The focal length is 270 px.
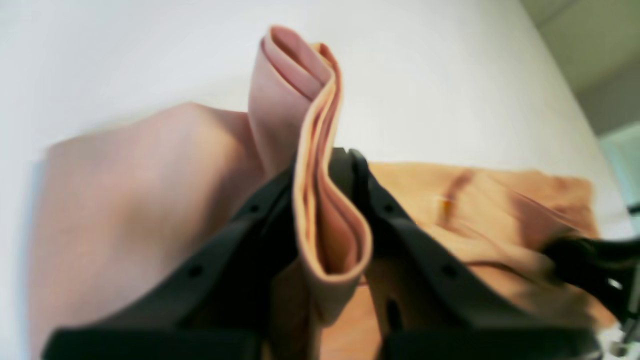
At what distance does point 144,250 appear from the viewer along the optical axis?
0.424 feet

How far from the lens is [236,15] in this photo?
21.3 centimetres

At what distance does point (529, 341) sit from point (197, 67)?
0.689ft

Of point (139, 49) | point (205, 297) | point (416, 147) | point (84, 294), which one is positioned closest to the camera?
point (205, 297)

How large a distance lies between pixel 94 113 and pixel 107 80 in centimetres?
2.4

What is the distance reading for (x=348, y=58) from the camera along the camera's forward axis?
244 mm

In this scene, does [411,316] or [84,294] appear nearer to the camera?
[411,316]

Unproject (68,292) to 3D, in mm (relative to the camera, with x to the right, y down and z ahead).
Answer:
(-112, 48, 116)

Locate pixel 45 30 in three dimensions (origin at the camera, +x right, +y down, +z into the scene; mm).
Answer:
(-163, -89, 154)

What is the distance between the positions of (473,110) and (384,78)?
0.115 meters

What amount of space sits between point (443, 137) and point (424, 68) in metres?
0.084

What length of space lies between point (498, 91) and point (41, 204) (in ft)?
1.385

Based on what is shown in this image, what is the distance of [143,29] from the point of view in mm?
178

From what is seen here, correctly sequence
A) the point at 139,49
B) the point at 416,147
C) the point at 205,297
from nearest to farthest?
the point at 205,297 → the point at 139,49 → the point at 416,147

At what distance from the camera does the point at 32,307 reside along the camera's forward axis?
0.110 meters

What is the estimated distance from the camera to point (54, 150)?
0.440 ft

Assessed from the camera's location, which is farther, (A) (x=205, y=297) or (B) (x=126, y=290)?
(B) (x=126, y=290)

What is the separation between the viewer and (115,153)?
0.460 ft

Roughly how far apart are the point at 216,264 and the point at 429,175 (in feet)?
0.659

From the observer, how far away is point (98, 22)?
168 mm

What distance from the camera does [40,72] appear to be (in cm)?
14.5

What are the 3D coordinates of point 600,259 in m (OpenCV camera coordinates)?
(0.234, 0.066, 0.227)

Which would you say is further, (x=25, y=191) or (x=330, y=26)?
(x=330, y=26)
